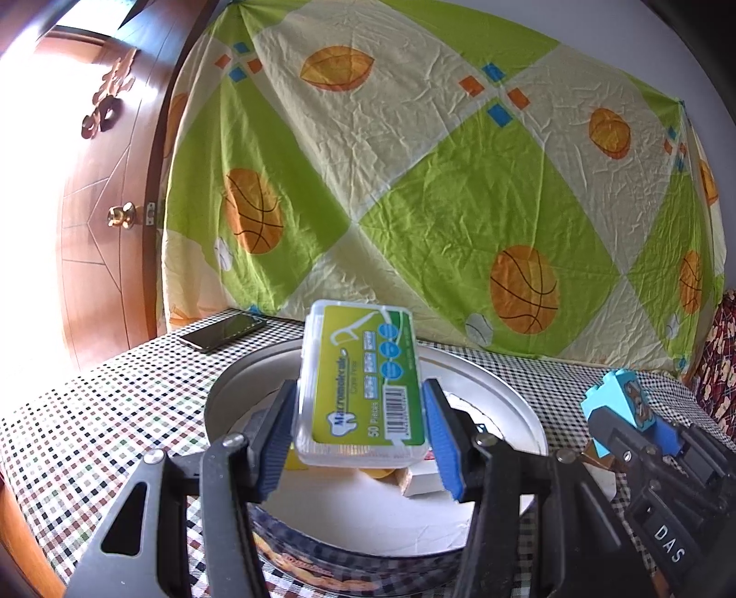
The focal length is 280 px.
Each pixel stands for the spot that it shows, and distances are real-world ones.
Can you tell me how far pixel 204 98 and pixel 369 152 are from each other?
409mm

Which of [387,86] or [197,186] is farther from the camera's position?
[197,186]

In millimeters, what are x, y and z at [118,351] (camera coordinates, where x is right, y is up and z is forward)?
(-723, -109, 607)

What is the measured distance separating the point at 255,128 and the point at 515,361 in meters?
0.670

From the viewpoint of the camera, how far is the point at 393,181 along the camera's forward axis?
42.3cm

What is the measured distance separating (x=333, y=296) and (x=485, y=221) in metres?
0.301

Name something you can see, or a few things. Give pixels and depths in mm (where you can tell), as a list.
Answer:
- black phone (221, 331): 434 mm
- round metal tin (515, 414): 220 mm
- clear floss-pick box (361, 382)

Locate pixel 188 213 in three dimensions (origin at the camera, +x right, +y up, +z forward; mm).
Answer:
(-368, 217, 495)

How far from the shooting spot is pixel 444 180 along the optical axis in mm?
406

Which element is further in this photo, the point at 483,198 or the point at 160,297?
the point at 160,297

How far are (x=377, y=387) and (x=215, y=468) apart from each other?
69mm

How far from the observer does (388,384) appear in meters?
0.112

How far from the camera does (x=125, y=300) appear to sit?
55.1 centimetres

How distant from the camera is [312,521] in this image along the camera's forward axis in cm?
15.2

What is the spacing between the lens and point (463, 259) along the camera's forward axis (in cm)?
44.2

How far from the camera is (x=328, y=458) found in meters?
0.093

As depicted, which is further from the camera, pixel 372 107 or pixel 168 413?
pixel 372 107

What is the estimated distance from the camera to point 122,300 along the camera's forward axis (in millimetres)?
555
